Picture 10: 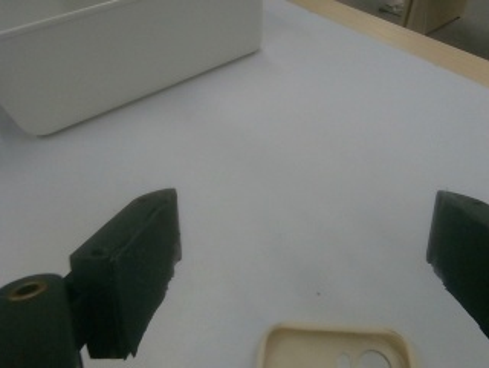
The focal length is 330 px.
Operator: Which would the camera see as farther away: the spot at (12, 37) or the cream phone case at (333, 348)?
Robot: the spot at (12, 37)
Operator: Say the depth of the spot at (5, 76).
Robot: 26.7 cm
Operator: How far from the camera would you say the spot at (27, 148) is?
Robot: 30.5 cm
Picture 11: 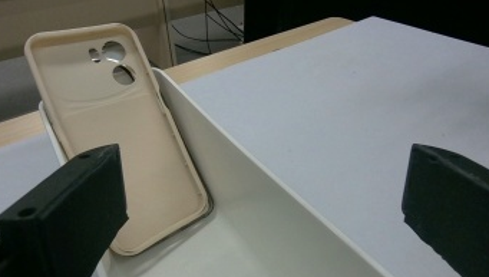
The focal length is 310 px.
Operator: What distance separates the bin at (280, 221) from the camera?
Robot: 17.7 cm
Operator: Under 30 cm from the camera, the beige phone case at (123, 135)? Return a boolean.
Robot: true
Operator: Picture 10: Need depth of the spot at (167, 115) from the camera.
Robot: 32.0 cm
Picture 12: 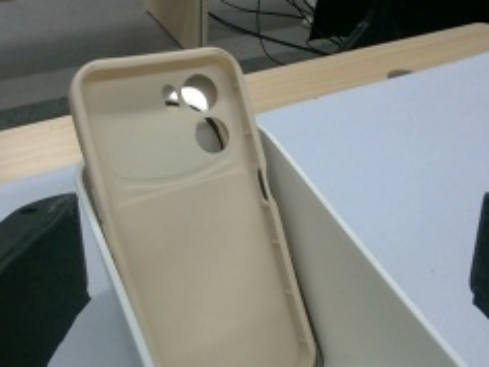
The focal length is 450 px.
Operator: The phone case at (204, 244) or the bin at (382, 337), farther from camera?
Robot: the phone case
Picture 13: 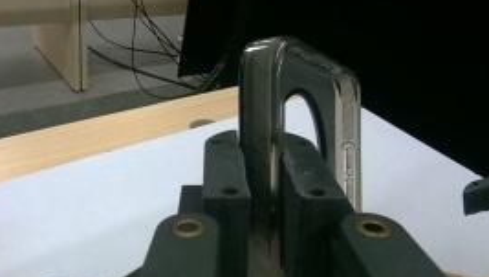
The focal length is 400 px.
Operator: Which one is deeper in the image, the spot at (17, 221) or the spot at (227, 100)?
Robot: the spot at (227, 100)
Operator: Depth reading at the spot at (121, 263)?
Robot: 31.5 cm
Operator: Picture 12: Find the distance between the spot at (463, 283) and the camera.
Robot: 28.9 cm
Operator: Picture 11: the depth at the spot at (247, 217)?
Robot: 21.4 cm
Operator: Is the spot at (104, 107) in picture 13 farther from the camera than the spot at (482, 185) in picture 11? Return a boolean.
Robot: true
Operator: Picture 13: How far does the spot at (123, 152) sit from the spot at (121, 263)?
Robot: 14.6 cm
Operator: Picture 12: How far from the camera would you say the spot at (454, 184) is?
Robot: 35.9 cm
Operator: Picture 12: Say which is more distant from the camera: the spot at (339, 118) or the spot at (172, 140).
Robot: the spot at (339, 118)
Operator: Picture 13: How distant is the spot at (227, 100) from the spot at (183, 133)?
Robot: 15.1 cm
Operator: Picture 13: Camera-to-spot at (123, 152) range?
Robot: 42.9 cm
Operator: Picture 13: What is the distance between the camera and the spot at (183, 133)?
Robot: 48.3 cm
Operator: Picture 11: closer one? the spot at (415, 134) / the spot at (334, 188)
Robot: the spot at (334, 188)
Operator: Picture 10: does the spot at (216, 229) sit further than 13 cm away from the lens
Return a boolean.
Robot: true
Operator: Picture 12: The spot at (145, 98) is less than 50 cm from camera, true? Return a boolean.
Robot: true
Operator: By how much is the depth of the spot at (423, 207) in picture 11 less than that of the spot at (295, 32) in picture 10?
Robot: 31.9 cm
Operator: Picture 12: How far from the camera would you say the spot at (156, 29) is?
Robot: 203.6 cm
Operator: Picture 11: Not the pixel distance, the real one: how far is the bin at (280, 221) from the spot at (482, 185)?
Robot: 11.8 cm
